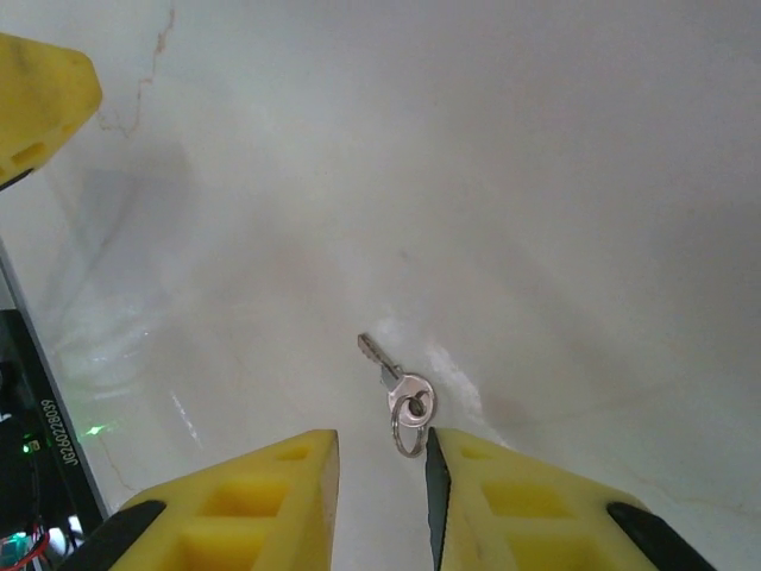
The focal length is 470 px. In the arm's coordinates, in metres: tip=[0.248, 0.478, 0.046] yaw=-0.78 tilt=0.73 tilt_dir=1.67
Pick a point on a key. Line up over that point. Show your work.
Key: at (400, 388)
Going straight down, the gripper lands at: (453, 414)
Error right in the image: about -0.017 m
Error up in the image: about 0.004 m
Image right, in the arm's axes = (cos(yaw), sin(yaw)) = (cos(-0.78), sin(-0.78)) = (0.711, -0.703)
Image up, in the arm's axes = (-sin(yaw), cos(yaw)) = (0.703, 0.711)
Move = error right * image right + error up * image up = -0.017 * (0.711, -0.703) + 0.004 * (0.703, 0.711) = (-0.009, 0.015) m
New position = tip + move = (0.248, 0.478) + (-0.009, 0.015) = (0.239, 0.493) m
Length of the move = sqrt((-0.009)^2 + 0.015^2) = 0.017 m
Already lined up (within 0.02 m)? 0.017 < 0.02, so yes
